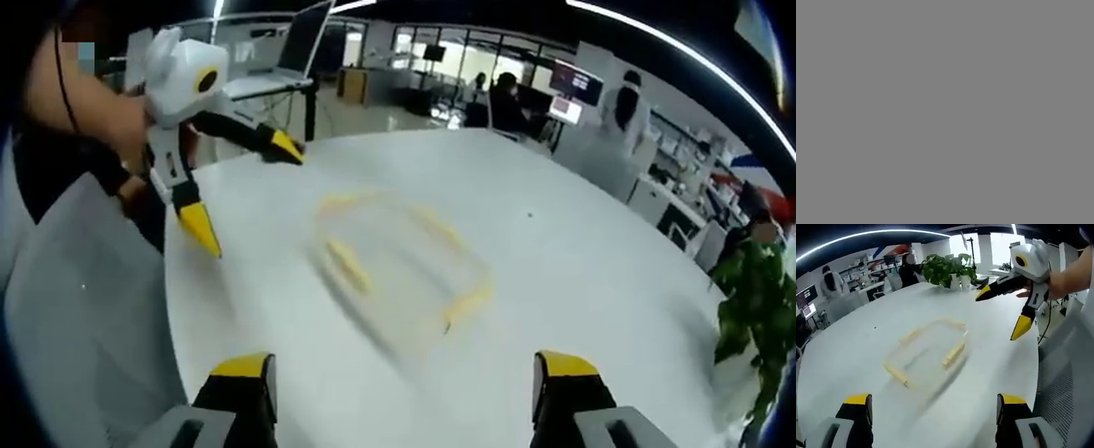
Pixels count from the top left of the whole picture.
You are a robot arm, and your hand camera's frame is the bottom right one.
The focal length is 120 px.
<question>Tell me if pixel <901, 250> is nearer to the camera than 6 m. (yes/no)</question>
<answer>yes</answer>
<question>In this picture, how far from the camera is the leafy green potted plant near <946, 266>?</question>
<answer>~67.5 cm</answer>
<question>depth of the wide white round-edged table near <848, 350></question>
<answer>~35.7 cm</answer>
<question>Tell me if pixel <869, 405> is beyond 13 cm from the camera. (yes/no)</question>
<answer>no</answer>
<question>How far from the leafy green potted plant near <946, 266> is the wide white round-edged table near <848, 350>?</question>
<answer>~71.8 cm</answer>
